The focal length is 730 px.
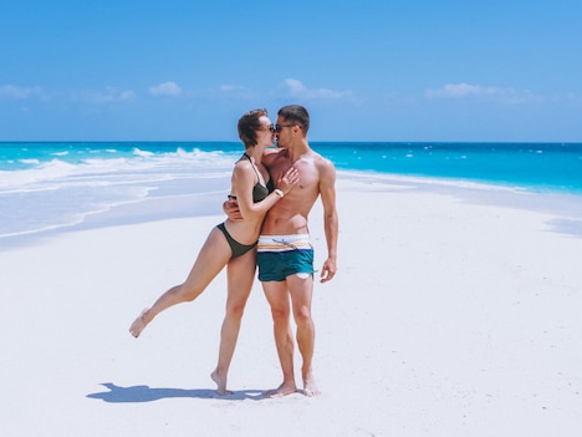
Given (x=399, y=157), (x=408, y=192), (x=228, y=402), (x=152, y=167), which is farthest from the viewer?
(x=399, y=157)

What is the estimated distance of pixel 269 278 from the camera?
477 cm

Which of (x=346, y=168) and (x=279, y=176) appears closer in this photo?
(x=279, y=176)

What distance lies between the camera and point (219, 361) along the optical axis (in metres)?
4.97

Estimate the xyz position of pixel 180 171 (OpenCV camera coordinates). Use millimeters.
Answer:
(-5564, -2389, 37070)

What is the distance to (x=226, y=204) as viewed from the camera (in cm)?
467

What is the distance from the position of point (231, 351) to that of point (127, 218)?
9.68 meters

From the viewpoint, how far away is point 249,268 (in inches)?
192

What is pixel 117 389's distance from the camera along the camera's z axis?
193 inches

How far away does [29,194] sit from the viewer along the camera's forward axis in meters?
20.2

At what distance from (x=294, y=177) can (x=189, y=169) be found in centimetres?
3459

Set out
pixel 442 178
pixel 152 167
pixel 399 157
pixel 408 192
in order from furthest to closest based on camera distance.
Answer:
pixel 399 157
pixel 152 167
pixel 442 178
pixel 408 192

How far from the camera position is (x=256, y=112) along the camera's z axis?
4713mm

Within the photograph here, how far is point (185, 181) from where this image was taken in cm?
2779

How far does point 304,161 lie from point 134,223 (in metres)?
9.03

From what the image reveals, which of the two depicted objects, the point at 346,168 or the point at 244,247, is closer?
the point at 244,247

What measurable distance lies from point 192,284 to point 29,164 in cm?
4294

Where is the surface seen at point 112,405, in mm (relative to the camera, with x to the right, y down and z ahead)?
(-1120, 1171, 4598)

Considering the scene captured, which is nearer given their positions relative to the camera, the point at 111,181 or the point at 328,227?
the point at 328,227

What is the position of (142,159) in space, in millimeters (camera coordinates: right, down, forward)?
(-11251, -4425, 55482)

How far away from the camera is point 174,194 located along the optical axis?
20.6 metres

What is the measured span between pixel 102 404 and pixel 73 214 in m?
10.9

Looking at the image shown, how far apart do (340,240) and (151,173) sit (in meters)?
24.6
